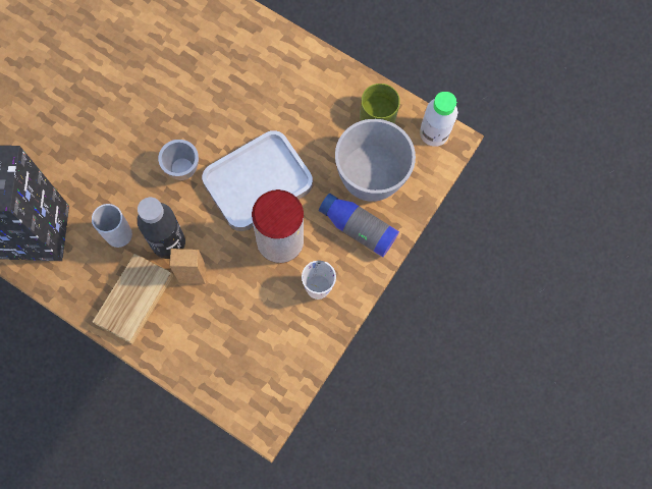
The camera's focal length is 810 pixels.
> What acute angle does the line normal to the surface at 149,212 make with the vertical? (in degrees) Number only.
0
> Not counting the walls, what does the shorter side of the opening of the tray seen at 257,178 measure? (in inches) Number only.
3.7
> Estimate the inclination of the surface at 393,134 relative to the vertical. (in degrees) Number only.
9
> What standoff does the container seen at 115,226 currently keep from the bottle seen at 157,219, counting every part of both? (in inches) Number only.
1.0
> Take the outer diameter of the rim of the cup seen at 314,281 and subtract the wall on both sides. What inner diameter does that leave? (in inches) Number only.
1.6
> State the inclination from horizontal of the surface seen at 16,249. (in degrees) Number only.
90
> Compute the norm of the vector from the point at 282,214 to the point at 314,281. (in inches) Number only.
5.3
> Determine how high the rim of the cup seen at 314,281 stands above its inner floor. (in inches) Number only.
2.0
